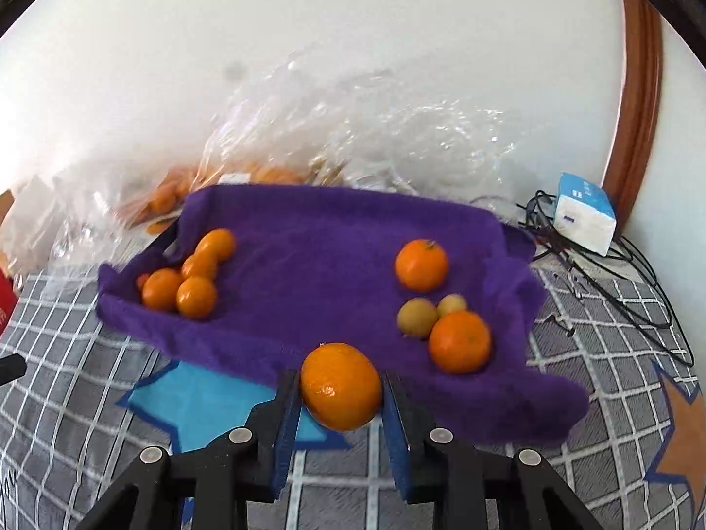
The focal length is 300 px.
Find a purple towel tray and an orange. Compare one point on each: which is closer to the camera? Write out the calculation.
Purple towel tray: pixel (325, 244), depth ≈ 28.5 cm
Orange: pixel (341, 385), depth ≈ 10.3 cm
Depths: 10.3 < 28.5
Answer: orange
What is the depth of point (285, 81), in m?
0.28
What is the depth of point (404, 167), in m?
0.32
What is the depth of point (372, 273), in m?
0.25
